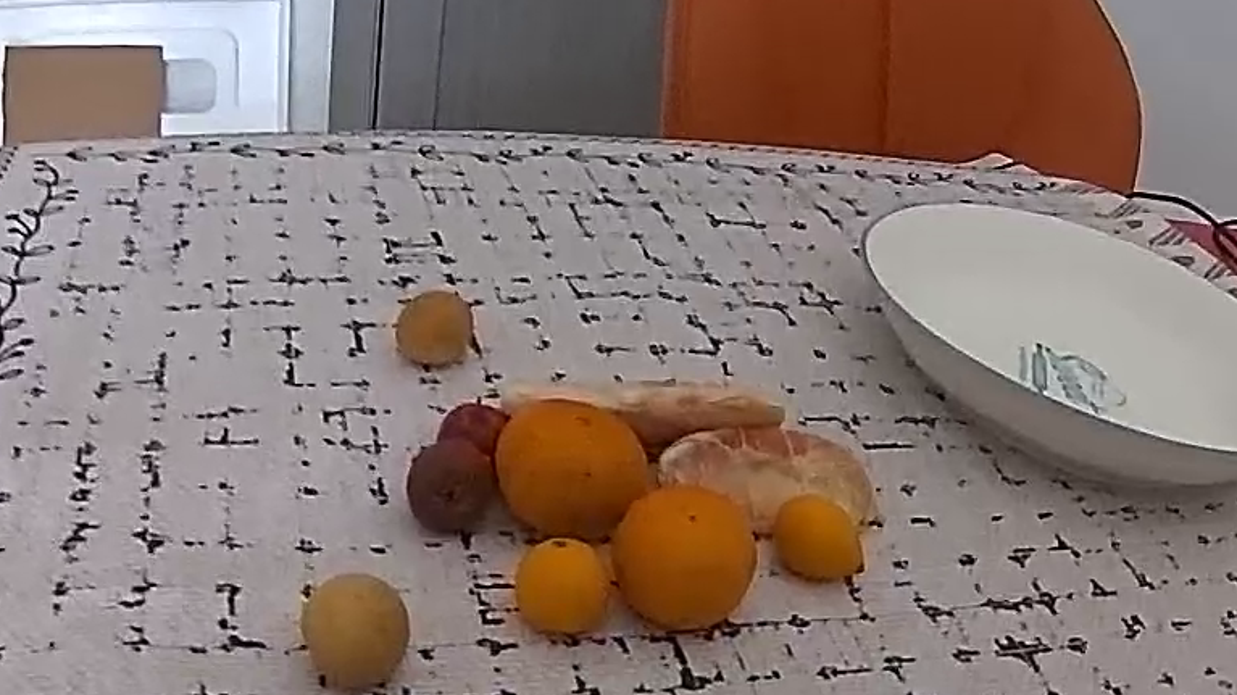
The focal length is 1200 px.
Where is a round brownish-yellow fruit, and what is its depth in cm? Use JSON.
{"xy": [350, 620], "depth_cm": 28.1}
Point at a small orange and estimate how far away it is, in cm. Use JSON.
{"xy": [683, 539], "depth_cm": 30.3}
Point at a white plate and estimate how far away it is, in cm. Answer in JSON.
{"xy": [1068, 336], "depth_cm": 47.7}
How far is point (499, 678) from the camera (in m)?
0.296
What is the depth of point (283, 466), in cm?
35.3
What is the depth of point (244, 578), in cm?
31.4
